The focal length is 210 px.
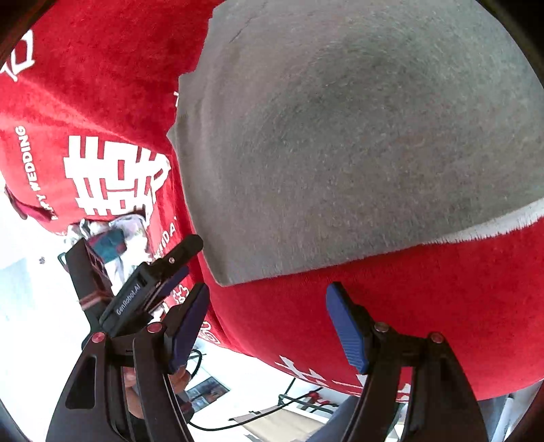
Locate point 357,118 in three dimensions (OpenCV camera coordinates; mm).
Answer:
(41, -52, 80)

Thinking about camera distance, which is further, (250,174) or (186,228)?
(186,228)

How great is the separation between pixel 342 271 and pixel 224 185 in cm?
11.6

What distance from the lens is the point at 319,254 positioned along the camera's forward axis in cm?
11.9

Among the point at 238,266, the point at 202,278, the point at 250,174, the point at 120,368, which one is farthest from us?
the point at 202,278

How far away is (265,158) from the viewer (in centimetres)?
13.1

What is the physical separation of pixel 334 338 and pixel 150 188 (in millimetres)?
565

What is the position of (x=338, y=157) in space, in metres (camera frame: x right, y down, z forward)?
(0.034, -0.036, 0.093)

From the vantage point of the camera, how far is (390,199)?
8.0 centimetres

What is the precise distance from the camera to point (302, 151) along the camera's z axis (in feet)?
0.358

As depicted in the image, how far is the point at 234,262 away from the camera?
0.189 m

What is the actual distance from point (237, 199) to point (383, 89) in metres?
0.128

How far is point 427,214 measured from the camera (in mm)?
68

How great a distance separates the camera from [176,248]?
165mm

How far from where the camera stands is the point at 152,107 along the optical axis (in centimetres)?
25.8

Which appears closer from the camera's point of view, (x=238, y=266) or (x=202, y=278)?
(x=238, y=266)

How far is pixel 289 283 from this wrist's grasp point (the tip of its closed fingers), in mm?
37

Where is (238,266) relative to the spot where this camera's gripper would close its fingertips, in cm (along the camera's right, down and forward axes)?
(-2.8, -0.6, 5.7)

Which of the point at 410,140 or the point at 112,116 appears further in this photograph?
the point at 112,116

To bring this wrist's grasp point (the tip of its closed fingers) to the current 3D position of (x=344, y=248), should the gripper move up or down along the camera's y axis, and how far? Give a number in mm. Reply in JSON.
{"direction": "up", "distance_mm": 28}

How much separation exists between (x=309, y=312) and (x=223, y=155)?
14.5 cm

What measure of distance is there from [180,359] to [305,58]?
16.2 centimetres

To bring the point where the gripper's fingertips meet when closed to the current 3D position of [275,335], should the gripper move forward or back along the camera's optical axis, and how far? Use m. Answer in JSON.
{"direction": "forward", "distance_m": 0.076}

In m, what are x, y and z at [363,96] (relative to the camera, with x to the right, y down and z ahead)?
(0.044, -0.062, 0.074)

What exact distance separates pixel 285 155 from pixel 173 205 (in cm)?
33.7

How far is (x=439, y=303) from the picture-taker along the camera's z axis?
0.258ft

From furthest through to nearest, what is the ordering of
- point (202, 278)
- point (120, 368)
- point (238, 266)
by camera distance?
point (202, 278)
point (238, 266)
point (120, 368)
